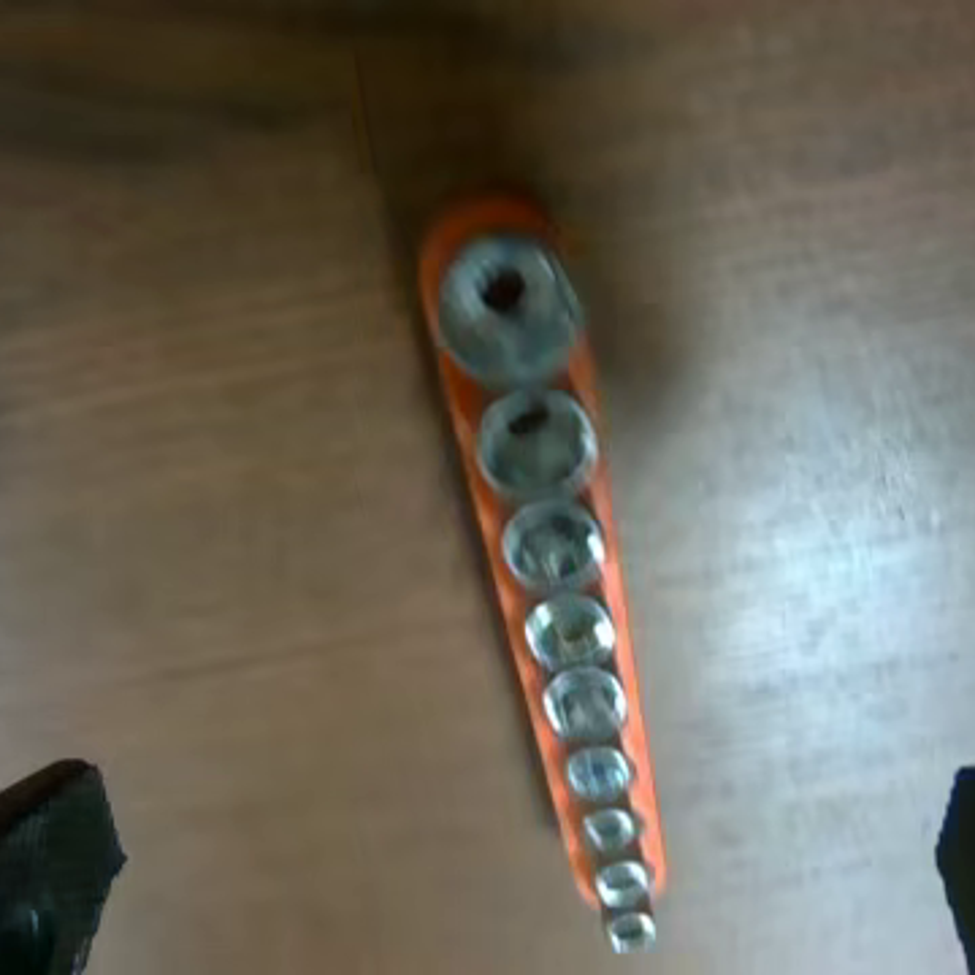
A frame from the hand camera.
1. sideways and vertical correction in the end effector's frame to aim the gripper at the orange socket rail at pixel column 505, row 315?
left 0.1 cm, up 4.8 cm
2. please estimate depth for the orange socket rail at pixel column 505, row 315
9.5 cm
